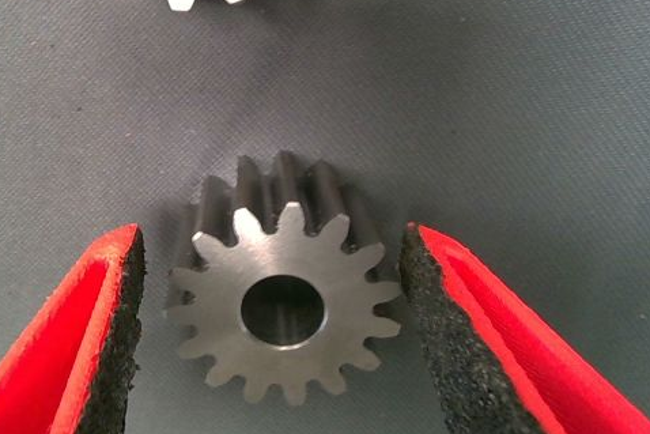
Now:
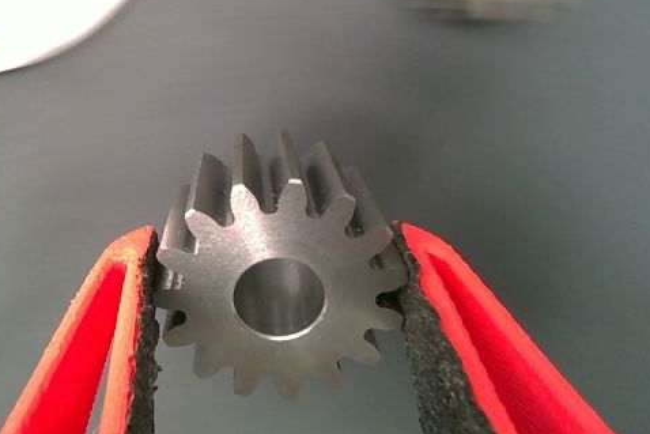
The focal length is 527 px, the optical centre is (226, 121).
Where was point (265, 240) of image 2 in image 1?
moved
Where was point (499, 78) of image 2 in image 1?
[334, 73]
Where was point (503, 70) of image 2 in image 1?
[338, 60]
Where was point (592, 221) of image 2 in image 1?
[493, 255]
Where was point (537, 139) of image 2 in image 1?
[403, 154]
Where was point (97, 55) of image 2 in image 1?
out of view
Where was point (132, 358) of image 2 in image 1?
on the gripper
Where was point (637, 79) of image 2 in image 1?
[530, 52]
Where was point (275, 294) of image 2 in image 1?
moved
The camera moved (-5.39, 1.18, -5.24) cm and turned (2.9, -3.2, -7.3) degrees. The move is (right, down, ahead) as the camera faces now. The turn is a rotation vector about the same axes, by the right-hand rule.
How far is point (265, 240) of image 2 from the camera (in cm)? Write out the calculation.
Same point in image 1: it moved, so can't triangulate
Estimated depth ~ 8.2 cm
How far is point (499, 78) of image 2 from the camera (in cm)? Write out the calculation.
Same point in image 1: (334, 73)
Lens distortion: small
Without the rotation = (334, 73) rotated by (-2.9, 3.2, 7.3) degrees = (368, 115)
Shift in x = 368 - 499 = -131 px
Pixels from centre = 368 - 226 = 142 px
Depth = (focal length * move right - pixels from centre * move ahead) / shift = (527 * (-5.39) - 142 * (-5.24)) / (-131) = (-2840.53 - (-744.08)) / (-131) = -2096.45 / (-131) = 16.0 cm
